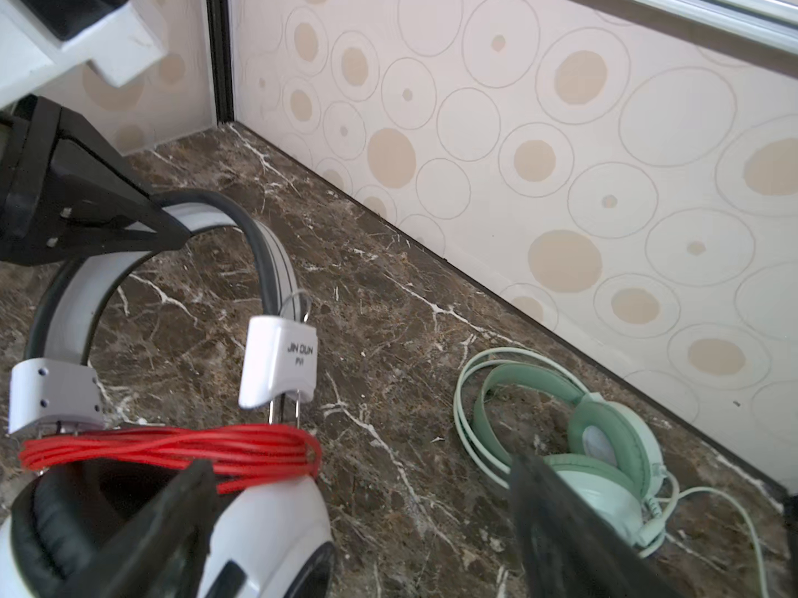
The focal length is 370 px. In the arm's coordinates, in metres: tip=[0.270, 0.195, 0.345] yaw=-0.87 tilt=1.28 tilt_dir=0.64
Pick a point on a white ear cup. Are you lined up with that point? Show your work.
White ear cup: pixel (272, 526)
Spot straight below the gripper: (324, 547)
Gap right in the picture: about -0.021 m
Gap up in the picture: about 0.003 m
Picture right, in the arm's axes = (cos(yaw), sin(yaw)) = (cos(-0.87), sin(-0.87)) = (0.645, -0.764)
Picture up, in the arm's axes = (-sin(yaw), cos(yaw)) = (0.764, 0.645)
Move = gap right * picture right + gap up * picture up = -0.021 * (0.645, -0.764) + 0.003 * (0.764, 0.645) = (-0.011, 0.018) m
Target = tip + move = (0.270, 0.195) + (-0.011, 0.018) = (0.259, 0.213) m
Distance to move = sqrt((-0.011)^2 + 0.018^2) = 0.021 m
Lined up (within 0.02 m)? 0.021 >= 0.02, so no
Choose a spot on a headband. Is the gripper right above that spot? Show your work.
Headband: pixel (81, 290)
Spot straight below the gripper: (324, 547)
Gap right in the picture: about -0.150 m
Gap up in the picture: about 0.117 m
Picture right, in the arm's axes = (cos(yaw), sin(yaw)) = (cos(-0.87), sin(-0.87)) = (0.645, -0.764)
Picture up, in the arm's axes = (-sin(yaw), cos(yaw)) = (0.764, 0.645)
Move = gap right * picture right + gap up * picture up = -0.150 * (0.645, -0.764) + 0.117 * (0.764, 0.645) = (-0.007, 0.190) m
Target = tip + move = (0.270, 0.195) + (-0.007, 0.190) = (0.263, 0.385) m
Distance to move = sqrt((-0.007)^2 + 0.190^2) = 0.190 m
Lined up (within 0.02 m)? 0.190 >= 0.02, so no
